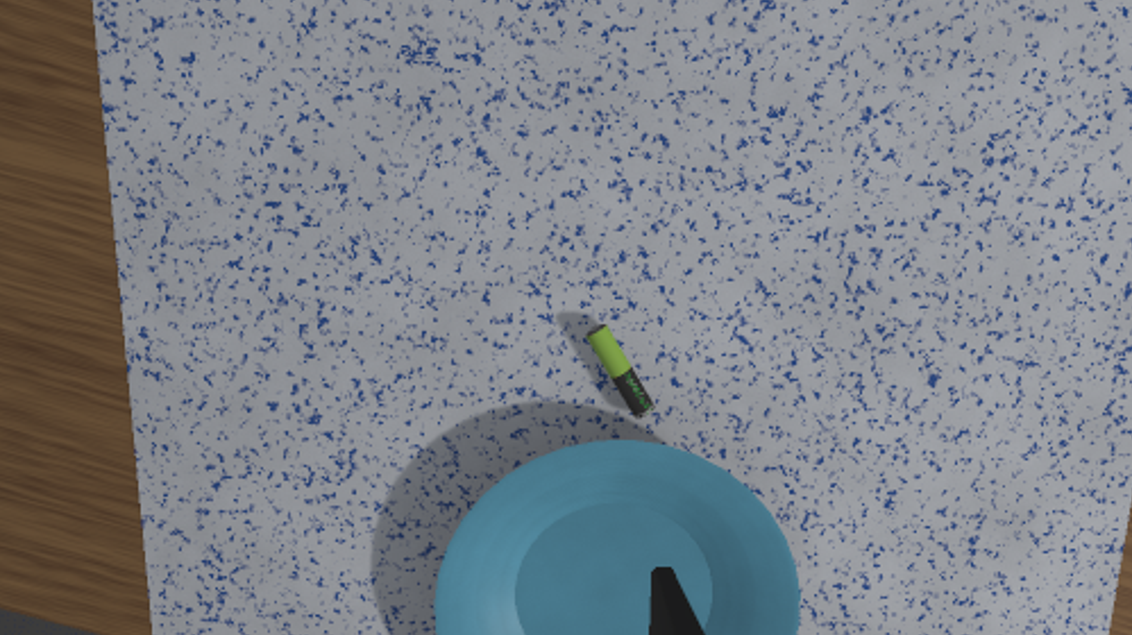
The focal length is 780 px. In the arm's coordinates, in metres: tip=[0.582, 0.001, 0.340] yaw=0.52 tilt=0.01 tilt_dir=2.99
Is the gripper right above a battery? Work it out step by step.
Battery: at (620, 370)
Going straight down, the gripper lands at: (458, 299)
Error right in the image ≈ 0.071 m
Error up in the image ≈ -0.029 m
Image right, in the arm's axes = (cos(yaw), sin(yaw)) = (cos(0.52), sin(0.52)) = (0.868, 0.497)
Image up, in the arm's axes = (-sin(yaw), cos(yaw)) = (-0.497, 0.868)
Move = error right * image right + error up * image up = 0.071 * (0.868, 0.497) + (-0.029) * (-0.497, 0.868) = (0.076, 0.010) m
Target = tip + move = (0.582, 0.001) + (0.076, 0.010) = (0.658, 0.011) m
Distance to move = sqrt(0.076^2 + 0.010^2) = 0.077 m
Lined up (within 0.02 m)? 0.077 >= 0.02, so no
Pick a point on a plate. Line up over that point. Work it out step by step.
Plate: at (584, 590)
Going straight down, the gripper lands at: (458, 299)
Error right in the image ≈ 0.057 m
Error up in the image ≈ -0.138 m
Image right, in the arm's axes = (cos(yaw), sin(yaw)) = (cos(0.52), sin(0.52)) = (0.868, 0.497)
Image up, in the arm's axes = (-sin(yaw), cos(yaw)) = (-0.497, 0.868)
Move = error right * image right + error up * image up = 0.057 * (0.868, 0.497) + (-0.138) * (-0.497, 0.868) = (0.118, -0.091) m
Target = tip + move = (0.582, 0.001) + (0.118, -0.091) = (0.700, -0.090) m
Distance to move = sqrt(0.118^2 + (-0.091)^2) = 0.149 m
Lined up before moving (within 0.02 m)? 0.149 >= 0.02, so no
